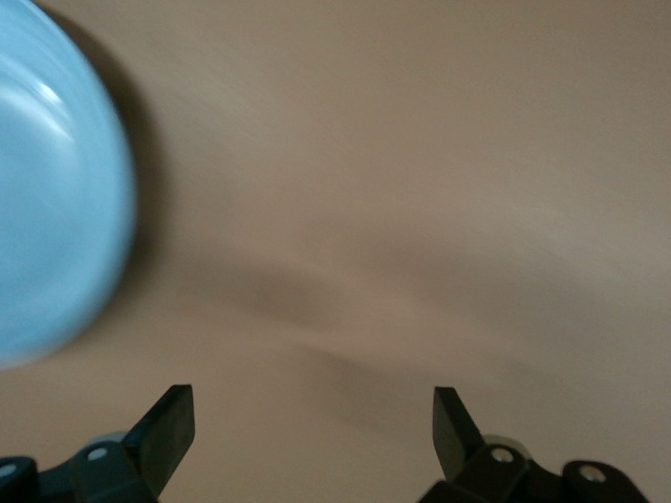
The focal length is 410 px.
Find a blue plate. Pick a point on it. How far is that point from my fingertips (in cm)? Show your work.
Where the fingertips would meet: at (313, 409), depth ~ 16.4 cm
Blue plate: at (66, 170), depth ~ 21.3 cm
Forward = object depth - fingertip depth = 21.3 - 16.4 = 4.9 cm
Right of the fingertips ~ -13.4 cm
Down from the fingertips ~ -10.8 cm
Total distance = sqrt(forward**2 + right**2 + down**2) = sqrt(4.9**2 + (-13.4)**2 + (-10.8)**2) = 17.9 cm
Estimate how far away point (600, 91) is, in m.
0.208
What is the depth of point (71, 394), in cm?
24.0
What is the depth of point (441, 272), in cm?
22.5
